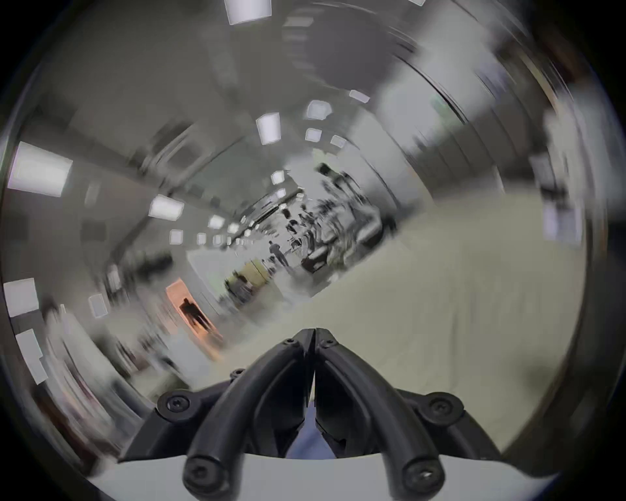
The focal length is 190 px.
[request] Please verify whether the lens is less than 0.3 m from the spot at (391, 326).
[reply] Nope
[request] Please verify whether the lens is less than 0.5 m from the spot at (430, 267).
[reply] Nope
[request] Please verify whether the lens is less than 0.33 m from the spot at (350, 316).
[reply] Nope
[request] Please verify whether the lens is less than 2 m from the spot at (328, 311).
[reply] Yep
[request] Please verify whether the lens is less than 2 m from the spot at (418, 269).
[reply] Yep
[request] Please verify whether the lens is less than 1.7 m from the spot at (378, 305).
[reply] Yep
